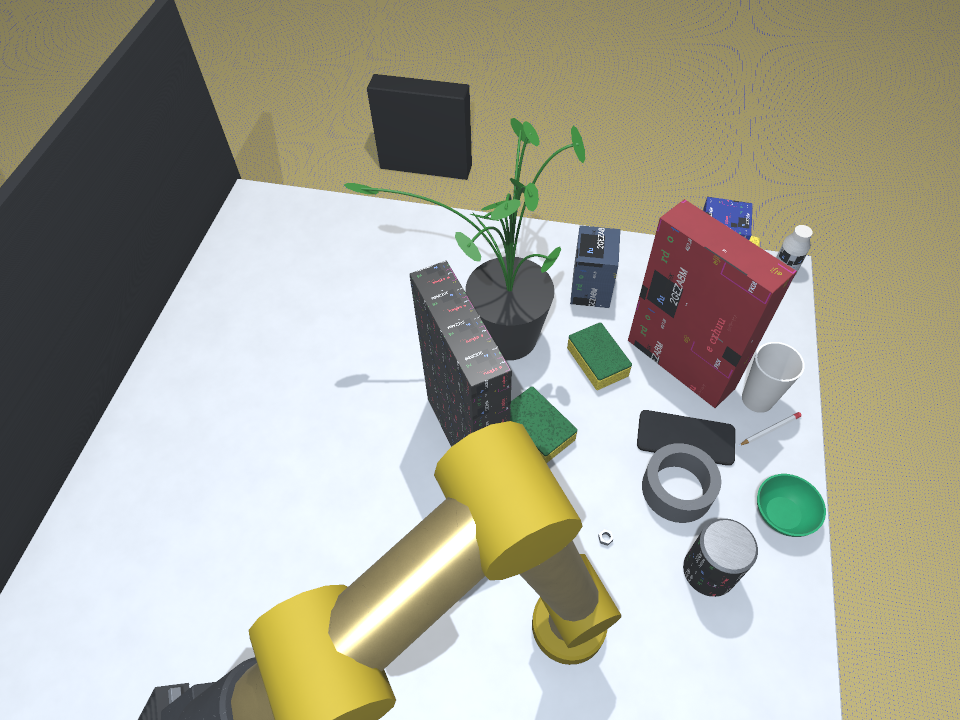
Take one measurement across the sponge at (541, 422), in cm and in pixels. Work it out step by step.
Physical size ≈ 11.2 cm
Opposite edges: (519, 395), (563, 448)
Size in pixels = √((563 - 519)² + (448 - 395)²) = 69 px
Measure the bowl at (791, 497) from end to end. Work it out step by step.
Physical size ≈ 9.0 cm
Opposite edges: (791, 474), (791, 536)
Size in pixels = 536 - 474 = 62 px
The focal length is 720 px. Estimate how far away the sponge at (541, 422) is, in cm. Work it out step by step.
Distance from the camera = focal length · physical size / size in pixels = 720 · 11.2 / 69 = 116.9 cm
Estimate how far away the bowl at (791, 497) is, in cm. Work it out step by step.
Distance from the camera = focal length · physical size / size in pixels = 720 · 9.0 / 62 = 104.5 cm
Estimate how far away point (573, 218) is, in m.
2.54
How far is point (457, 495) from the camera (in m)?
0.50
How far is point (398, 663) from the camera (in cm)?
96.5
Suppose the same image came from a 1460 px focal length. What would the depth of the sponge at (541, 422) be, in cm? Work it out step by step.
Distance from the camera = focal length · physical size / size in pixels = 1460 · 11.2 / 69 = 237.0 cm
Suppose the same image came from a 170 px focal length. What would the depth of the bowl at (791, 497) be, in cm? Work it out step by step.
Distance from the camera = focal length · physical size / size in pixels = 170 · 9.0 / 62 = 24.7 cm
